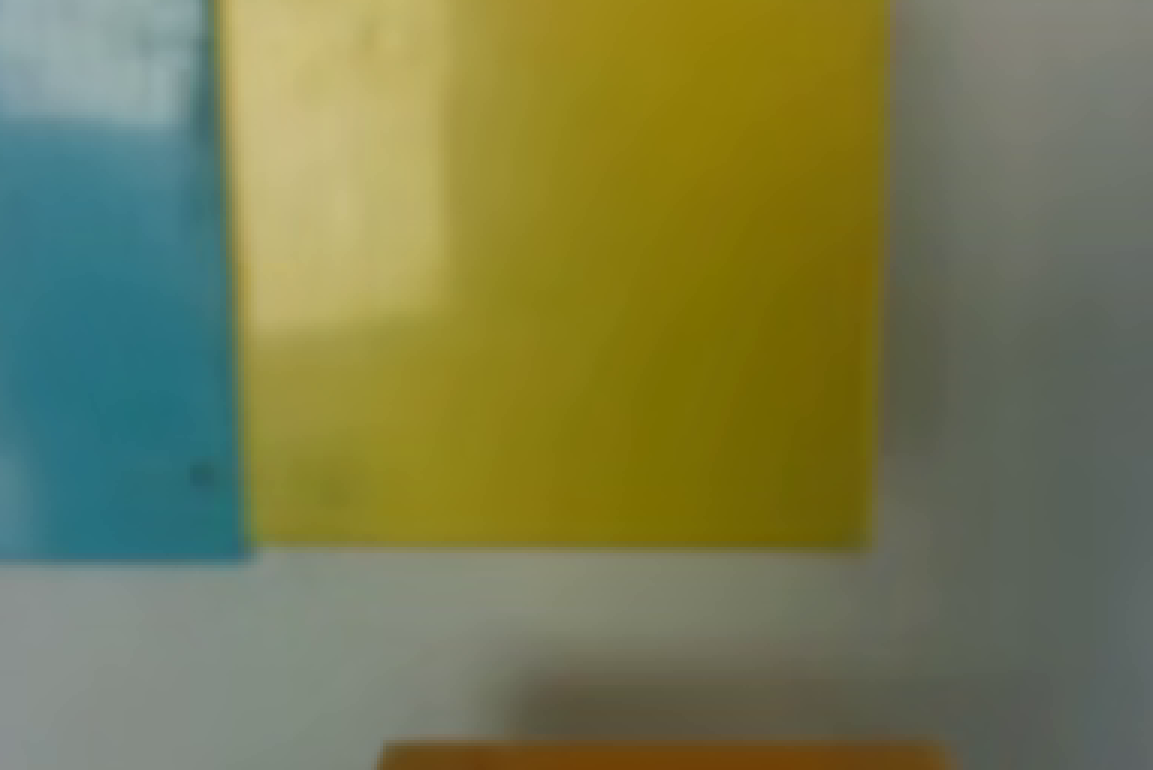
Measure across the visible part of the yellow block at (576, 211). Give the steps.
True size: about 4.2 cm
Opposite edges: (233, 211), (879, 211)
Apparent size = 879 - 233 = 646 px
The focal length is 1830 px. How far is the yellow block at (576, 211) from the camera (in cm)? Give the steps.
Distance from the camera = focal length * true size / apparent size = 1830 * 4.2 / 646 = 11.9 cm
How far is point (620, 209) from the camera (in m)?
0.121
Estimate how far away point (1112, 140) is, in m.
0.149
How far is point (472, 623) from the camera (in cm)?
15.8
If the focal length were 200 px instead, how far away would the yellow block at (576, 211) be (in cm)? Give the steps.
Distance from the camera = focal length * true size / apparent size = 200 * 4.2 / 646 = 1.3 cm
